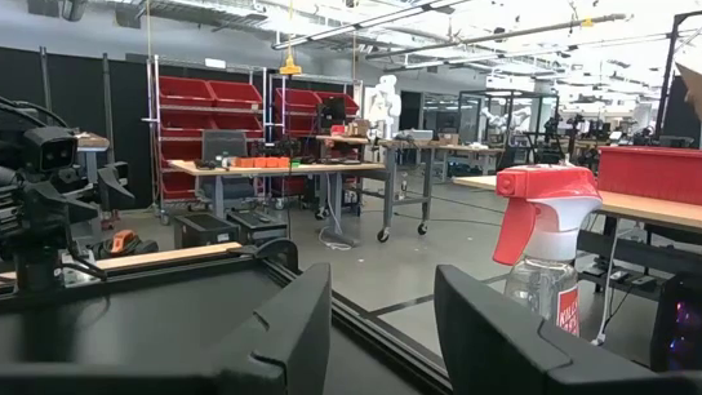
The spot at pixel (38, 212) sits 1.7 ft from the camera.
Measured from the camera, the spot at pixel (249, 239) is 8.0 ft away.
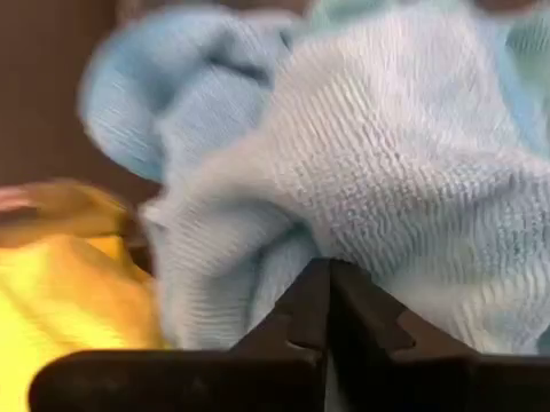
The spot at pixel (219, 318) sits 0.4 ft from the camera.
Measured from the camera, the spot at pixel (275, 325) is 0.2 ft away.
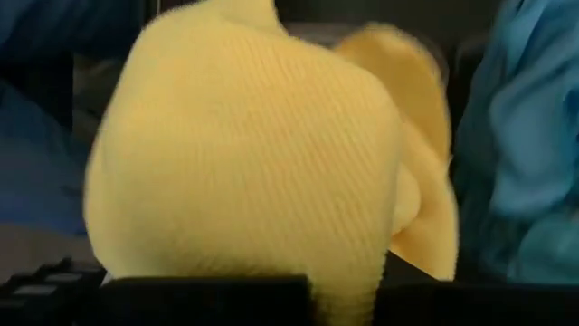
The spot at pixel (204, 150) sits 0.2 ft from the camera.
Measured from the camera, the spot at pixel (234, 134) is 0.2 ft away.
